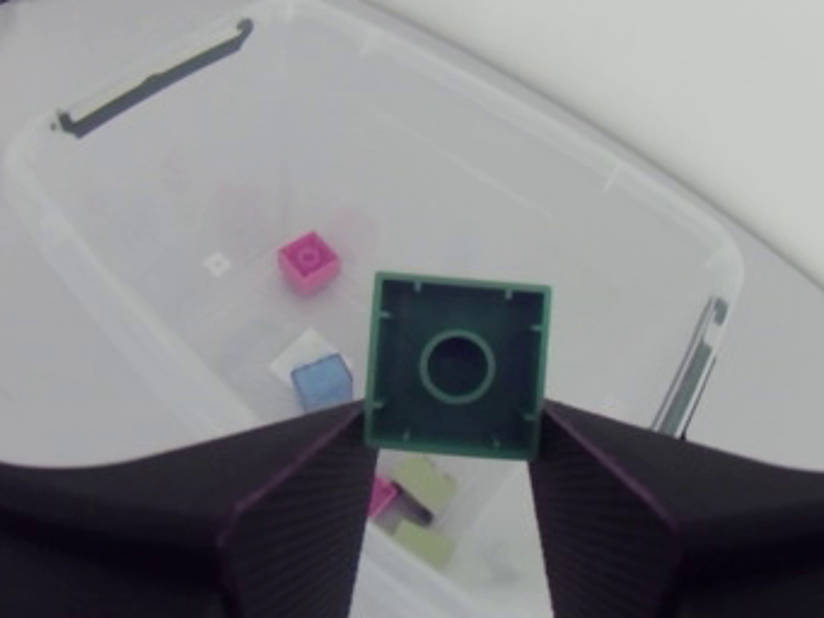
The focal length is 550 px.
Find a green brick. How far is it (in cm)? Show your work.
Position in the image: (460, 363)
Edge pixels: (371, 359), (544, 374)
Size in pixels = √((544 − 371)² + (374 − 359)²) = 174 px
Real size ≈ 3.1 cm
Depth = focal length × real size ÷ size in pixels = 550 × 3.1 ÷ 174 = 9.8 cm
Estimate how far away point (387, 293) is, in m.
0.099
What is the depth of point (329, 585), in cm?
7.1
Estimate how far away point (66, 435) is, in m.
0.268
